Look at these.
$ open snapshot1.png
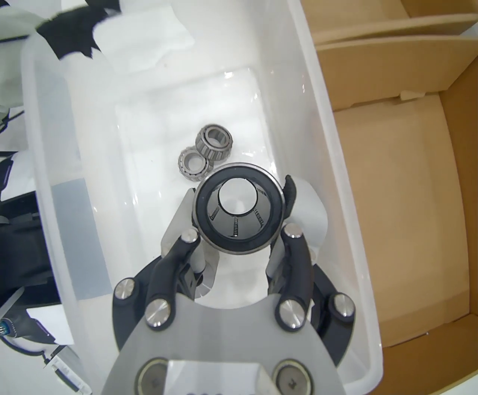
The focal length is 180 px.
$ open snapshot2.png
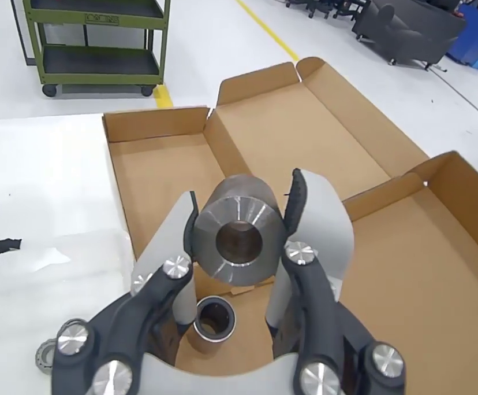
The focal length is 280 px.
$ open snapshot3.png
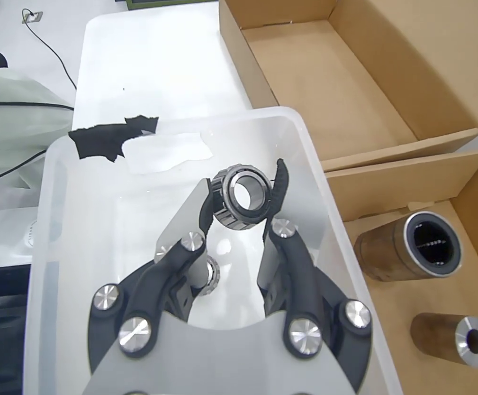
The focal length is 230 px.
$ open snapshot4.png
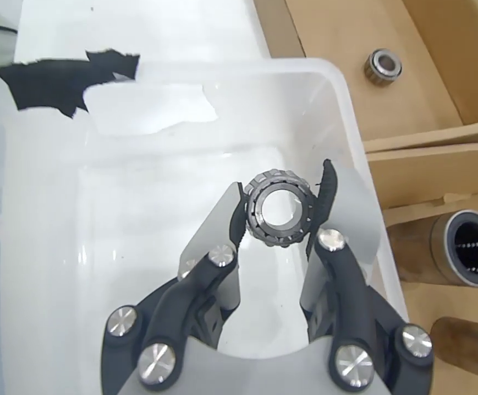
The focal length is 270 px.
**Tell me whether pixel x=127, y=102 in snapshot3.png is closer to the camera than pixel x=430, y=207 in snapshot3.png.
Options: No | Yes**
No

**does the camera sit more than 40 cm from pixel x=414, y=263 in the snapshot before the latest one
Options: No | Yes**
No

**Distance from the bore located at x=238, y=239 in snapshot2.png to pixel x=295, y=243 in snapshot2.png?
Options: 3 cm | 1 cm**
3 cm

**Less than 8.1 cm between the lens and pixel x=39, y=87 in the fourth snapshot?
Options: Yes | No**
No

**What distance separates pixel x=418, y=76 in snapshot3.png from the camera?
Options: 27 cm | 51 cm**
27 cm

